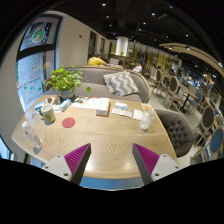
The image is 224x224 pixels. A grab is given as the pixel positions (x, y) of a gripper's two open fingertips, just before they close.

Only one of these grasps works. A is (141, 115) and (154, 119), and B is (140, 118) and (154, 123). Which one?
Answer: A

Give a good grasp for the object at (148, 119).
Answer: [[141, 114], [154, 120]]

